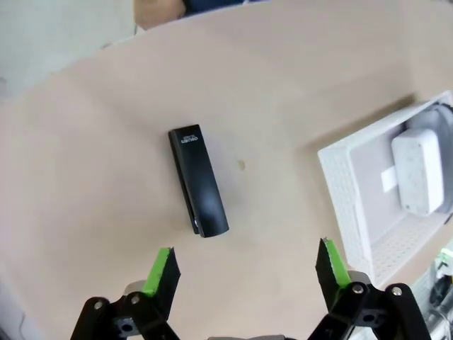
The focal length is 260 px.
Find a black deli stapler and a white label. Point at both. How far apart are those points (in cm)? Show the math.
Black deli stapler: pixel (200, 190), depth ≈ 24.2 cm
White label: pixel (389, 180), depth ≈ 36.6 cm
Difference across the image ≈ 29.4 cm
Depth difference = 36.6 - 24.2 = 12.4 cm
Total distance = √(difference across the image² + depth difference²) = √(29.4² + 12.4²) = 31.9 cm
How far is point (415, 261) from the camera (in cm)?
42.0
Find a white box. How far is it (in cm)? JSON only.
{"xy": [381, 235], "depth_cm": 37.5}
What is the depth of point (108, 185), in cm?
26.7
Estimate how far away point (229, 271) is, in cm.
31.4
